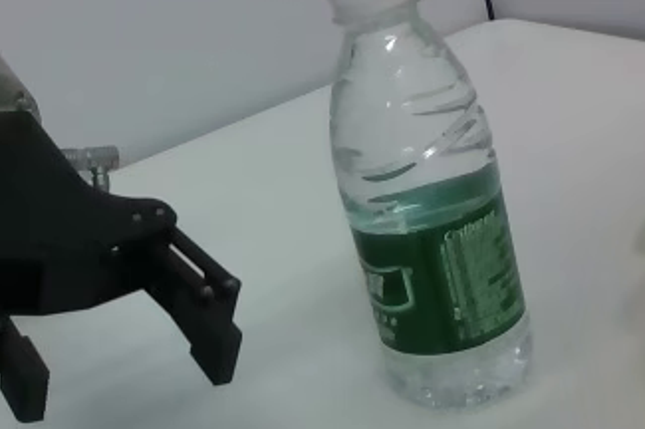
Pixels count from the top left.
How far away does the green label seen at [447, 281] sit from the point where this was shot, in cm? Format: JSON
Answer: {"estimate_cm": 45.3}
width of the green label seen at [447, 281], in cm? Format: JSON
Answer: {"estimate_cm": 5.6}
